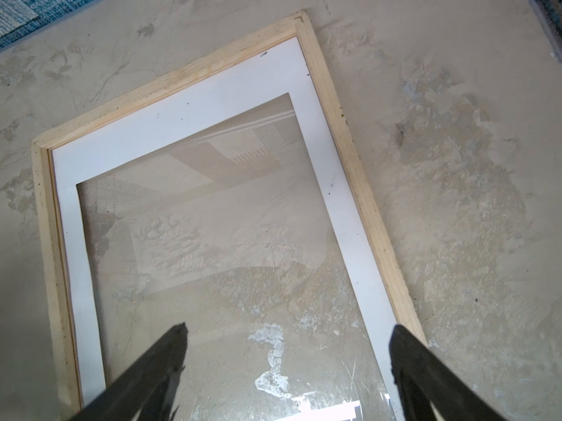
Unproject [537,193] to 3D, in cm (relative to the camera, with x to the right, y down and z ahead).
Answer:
(21.3, -1.3, 19.0)

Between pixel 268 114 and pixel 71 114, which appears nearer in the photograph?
pixel 268 114

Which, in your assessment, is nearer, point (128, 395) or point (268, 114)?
point (128, 395)

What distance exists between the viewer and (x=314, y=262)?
0.220 meters

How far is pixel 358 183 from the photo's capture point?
209 millimetres

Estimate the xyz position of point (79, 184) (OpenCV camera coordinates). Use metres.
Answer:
(-0.234, -0.028, 0.283)

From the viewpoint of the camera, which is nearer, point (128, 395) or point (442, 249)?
point (128, 395)

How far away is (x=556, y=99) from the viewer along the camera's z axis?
7.67 inches

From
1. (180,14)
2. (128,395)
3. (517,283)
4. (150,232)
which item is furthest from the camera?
(180,14)

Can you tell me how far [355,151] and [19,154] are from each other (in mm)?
409

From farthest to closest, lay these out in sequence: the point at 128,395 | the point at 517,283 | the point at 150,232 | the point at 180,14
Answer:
the point at 180,14 > the point at 150,232 > the point at 517,283 > the point at 128,395

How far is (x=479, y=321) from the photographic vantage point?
187mm

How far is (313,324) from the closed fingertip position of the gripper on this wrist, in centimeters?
13.1

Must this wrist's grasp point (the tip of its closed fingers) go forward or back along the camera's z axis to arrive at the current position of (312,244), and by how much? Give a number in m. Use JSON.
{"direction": "forward", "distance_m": 0.127}

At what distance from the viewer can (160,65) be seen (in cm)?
27.9

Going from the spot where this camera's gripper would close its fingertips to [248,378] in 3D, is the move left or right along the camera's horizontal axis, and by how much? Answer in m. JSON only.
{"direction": "left", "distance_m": 0.032}

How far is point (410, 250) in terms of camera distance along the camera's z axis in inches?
8.02

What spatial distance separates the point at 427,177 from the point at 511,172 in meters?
0.066

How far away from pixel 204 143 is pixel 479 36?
0.925 ft

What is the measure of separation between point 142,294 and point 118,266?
0.135 ft

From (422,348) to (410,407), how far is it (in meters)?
0.020

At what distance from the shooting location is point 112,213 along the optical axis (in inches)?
10.63

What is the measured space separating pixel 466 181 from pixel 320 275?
14.8 cm

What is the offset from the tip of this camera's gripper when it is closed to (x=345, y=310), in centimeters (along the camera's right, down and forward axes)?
(5.5, 3.4, 11.5)

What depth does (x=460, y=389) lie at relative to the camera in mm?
64

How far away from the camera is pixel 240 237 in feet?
0.777

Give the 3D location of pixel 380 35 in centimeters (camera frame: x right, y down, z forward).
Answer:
(9.9, -16.2, 23.0)
